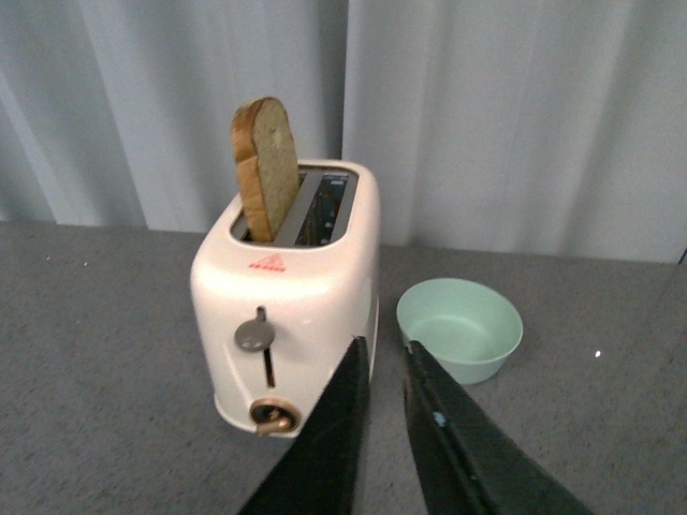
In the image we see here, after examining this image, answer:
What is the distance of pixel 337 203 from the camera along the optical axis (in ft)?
1.220

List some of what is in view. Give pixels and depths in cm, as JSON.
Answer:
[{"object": "mint-green bowl", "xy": [461, 326], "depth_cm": 46.7}, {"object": "toaster", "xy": [284, 322], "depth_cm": 26.8}]

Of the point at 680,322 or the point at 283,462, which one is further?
the point at 680,322

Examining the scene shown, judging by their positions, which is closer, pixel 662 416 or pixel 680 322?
pixel 662 416

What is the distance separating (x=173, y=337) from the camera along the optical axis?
45.3cm

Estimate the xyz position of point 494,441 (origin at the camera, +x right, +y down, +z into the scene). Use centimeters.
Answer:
(2.4, 2.8, 6.7)

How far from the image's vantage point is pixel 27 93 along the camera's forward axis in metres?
0.525

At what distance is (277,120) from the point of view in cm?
34.8

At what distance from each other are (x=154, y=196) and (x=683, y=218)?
0.714 metres

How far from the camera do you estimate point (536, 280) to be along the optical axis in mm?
555

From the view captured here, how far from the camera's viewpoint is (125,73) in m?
0.498

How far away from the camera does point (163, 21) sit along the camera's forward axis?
18.63 inches

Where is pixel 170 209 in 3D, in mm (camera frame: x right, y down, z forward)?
(-251, -78, 619)

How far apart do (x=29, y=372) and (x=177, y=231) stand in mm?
286

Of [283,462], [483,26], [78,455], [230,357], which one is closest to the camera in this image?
[283,462]

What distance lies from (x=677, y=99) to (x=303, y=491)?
0.597 m

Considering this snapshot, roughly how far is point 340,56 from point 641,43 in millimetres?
316

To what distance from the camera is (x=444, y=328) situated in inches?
18.25
